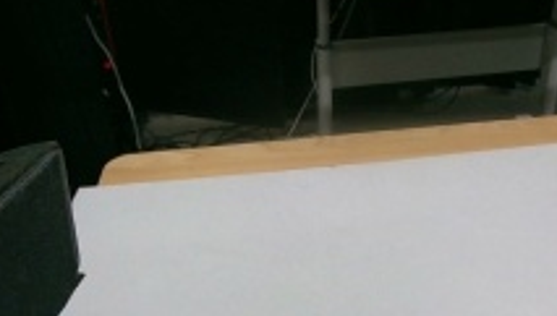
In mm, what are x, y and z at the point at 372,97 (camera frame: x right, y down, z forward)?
(364, -229, 2193)

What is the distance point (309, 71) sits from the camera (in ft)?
7.039

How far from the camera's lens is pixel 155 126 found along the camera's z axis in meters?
2.381

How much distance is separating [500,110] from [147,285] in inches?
78.54

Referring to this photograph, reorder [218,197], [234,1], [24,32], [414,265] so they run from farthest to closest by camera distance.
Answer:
[234,1] > [24,32] > [218,197] > [414,265]

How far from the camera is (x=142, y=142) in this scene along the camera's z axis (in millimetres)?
2226

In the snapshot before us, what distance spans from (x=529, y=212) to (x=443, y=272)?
0.099 m

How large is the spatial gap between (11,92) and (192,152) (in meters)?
1.234

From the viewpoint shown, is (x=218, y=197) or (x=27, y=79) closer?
(x=218, y=197)

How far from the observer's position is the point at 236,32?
2.076 m

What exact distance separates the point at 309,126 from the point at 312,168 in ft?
5.636

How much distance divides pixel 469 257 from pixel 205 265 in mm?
166

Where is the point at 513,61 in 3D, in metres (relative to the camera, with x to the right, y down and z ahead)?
(0.753, -0.308, 1.807)

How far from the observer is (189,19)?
6.869 feet

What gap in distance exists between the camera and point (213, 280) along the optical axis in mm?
344

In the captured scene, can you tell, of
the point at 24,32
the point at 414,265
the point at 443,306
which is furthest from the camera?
the point at 24,32

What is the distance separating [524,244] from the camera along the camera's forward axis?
0.357 metres

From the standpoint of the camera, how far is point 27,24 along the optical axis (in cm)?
150.9

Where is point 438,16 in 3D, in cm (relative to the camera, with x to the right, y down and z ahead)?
(60.2, -52.9, 214.9)

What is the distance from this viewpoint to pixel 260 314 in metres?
0.313

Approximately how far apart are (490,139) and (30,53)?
1365 millimetres

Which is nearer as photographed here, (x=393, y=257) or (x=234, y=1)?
(x=393, y=257)

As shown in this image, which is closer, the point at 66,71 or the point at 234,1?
the point at 66,71
